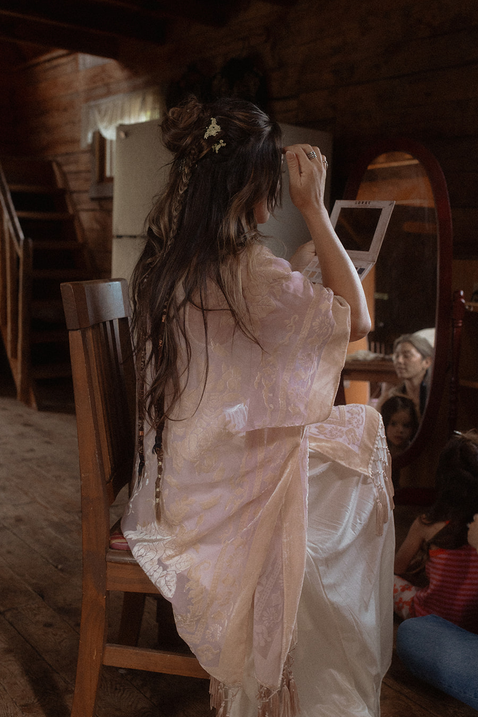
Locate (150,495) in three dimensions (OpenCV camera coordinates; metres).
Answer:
(-0.17, 0.27, 1.36)

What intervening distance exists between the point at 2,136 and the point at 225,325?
669 centimetres

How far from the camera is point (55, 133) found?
20.8ft

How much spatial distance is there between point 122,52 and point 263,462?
4.82 metres

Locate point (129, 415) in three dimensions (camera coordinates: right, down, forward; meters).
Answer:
(-0.26, 0.13, 1.60)

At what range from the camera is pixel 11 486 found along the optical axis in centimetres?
295

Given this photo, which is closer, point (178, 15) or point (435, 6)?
point (435, 6)

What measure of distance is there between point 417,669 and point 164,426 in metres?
0.88

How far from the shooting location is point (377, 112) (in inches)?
135

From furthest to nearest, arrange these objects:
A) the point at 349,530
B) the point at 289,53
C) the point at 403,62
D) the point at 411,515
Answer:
the point at 289,53 → the point at 403,62 → the point at 411,515 → the point at 349,530

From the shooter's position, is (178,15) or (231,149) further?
(178,15)

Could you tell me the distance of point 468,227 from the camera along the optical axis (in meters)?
3.08

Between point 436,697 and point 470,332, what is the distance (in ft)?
5.05

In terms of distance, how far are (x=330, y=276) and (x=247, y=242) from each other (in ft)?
0.56

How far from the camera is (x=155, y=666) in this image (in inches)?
52.4

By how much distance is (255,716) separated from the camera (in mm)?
1280

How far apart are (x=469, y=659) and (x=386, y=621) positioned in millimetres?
240

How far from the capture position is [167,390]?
1269 millimetres

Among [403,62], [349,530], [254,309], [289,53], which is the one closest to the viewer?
[254,309]

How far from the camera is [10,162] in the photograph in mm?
6080

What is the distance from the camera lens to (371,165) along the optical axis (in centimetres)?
295

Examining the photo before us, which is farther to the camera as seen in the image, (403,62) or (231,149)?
(403,62)

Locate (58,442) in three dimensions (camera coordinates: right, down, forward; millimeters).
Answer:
(-943, 437, 3590)
